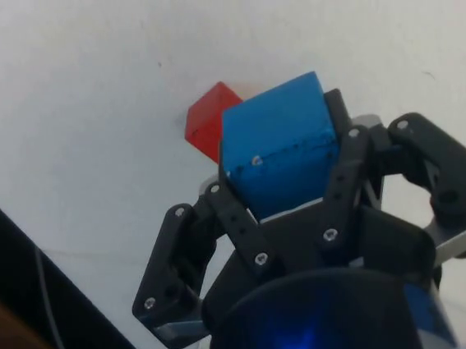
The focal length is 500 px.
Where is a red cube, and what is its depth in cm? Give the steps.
Position in the image: (206, 123)
Endpoints: (197, 149), (224, 83)
Apparent span = √((224 - 197)² + (149 - 83)²) = 71 px
Actual span ≈ 7.0 cm
Distance from the camera = focal length · actual span / apparent span = 500 · 7.0 / 71 = 49.3 cm
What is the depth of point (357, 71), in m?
0.482
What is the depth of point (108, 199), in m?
0.633
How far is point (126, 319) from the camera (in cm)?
84.9
